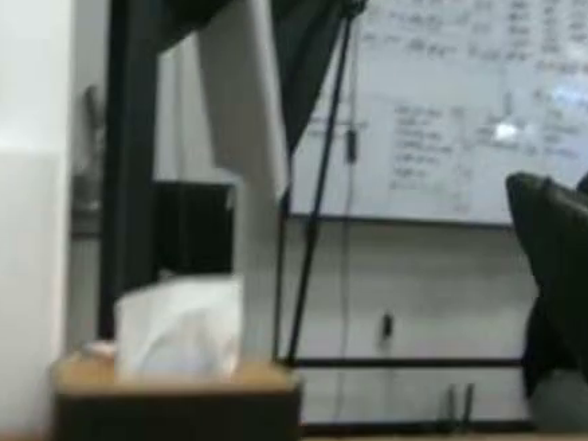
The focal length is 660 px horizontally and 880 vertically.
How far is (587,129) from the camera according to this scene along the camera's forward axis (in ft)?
9.581

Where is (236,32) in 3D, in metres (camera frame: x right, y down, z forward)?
(-0.112, -0.270, 1.247)

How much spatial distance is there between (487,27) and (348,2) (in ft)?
4.974

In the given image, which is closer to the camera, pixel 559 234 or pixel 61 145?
pixel 559 234

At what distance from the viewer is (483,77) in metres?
2.756

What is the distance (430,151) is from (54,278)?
2.260 metres

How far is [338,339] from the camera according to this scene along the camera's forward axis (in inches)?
113.21

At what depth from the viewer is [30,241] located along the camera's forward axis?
1.867ft

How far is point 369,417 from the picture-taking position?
9.684 feet

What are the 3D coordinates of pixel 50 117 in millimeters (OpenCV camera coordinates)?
(-236, -74, 604)

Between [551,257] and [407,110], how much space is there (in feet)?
8.502

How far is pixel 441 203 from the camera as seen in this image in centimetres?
274.7

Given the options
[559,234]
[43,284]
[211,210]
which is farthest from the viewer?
[211,210]

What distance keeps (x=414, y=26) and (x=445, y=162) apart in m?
0.421

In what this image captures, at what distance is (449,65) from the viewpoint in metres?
2.703

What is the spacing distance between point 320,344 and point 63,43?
2.330 m

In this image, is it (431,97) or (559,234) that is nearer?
(559,234)

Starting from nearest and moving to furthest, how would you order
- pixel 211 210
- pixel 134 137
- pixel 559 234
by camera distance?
1. pixel 559 234
2. pixel 134 137
3. pixel 211 210

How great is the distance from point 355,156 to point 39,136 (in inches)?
79.44

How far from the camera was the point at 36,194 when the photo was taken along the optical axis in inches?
22.29

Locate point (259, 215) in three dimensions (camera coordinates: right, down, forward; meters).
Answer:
(-0.148, -0.017, 2.666)

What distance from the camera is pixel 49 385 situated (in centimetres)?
59.2
